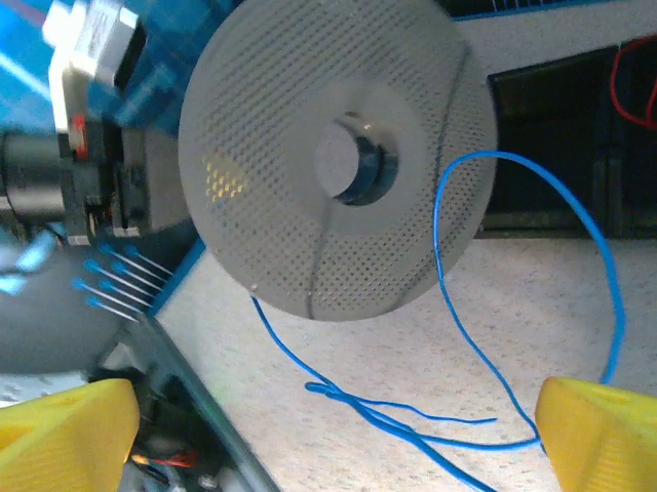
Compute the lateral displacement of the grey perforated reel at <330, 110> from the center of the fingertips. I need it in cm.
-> left 0.2 centimetres
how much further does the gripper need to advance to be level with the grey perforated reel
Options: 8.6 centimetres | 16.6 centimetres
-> 16.6 centimetres
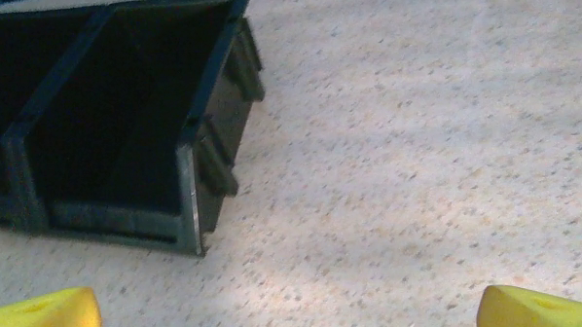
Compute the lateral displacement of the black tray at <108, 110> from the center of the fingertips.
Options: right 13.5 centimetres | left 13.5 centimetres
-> left 13.5 centimetres
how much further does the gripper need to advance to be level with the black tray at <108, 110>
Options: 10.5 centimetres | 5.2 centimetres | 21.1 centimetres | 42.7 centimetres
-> 21.1 centimetres
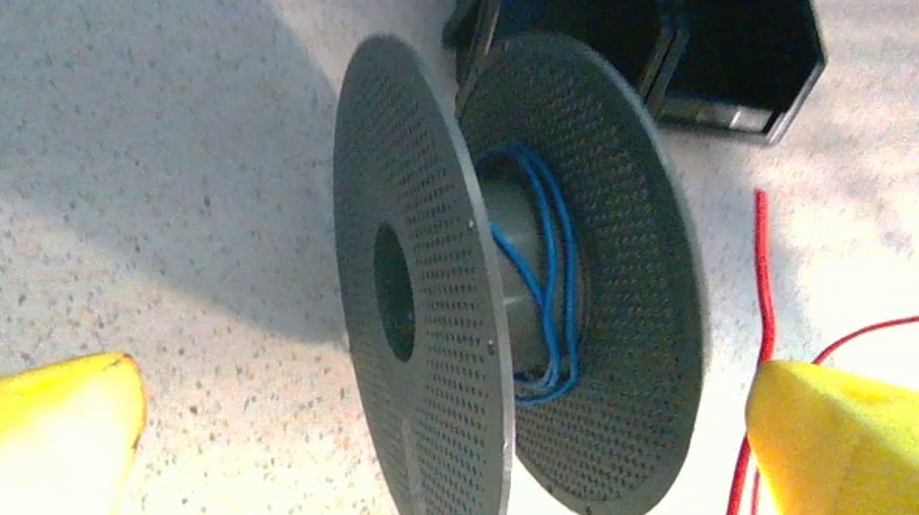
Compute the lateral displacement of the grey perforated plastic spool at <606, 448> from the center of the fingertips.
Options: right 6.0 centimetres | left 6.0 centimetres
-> right 6.0 centimetres
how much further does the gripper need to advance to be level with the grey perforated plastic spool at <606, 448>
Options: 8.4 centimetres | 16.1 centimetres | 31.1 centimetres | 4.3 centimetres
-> 8.4 centimetres
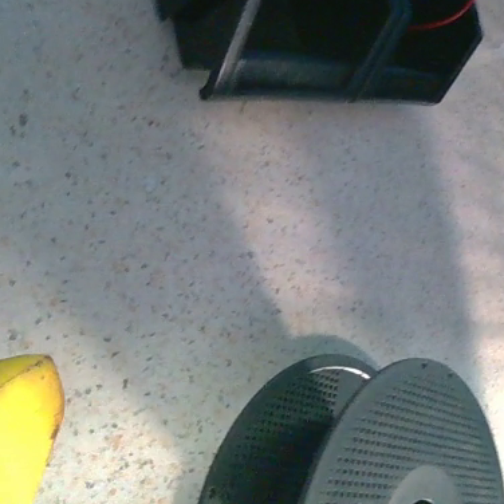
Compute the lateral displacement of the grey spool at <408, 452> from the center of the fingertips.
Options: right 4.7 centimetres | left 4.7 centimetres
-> right 4.7 centimetres
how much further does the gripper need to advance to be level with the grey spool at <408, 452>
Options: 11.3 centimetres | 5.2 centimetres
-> 11.3 centimetres
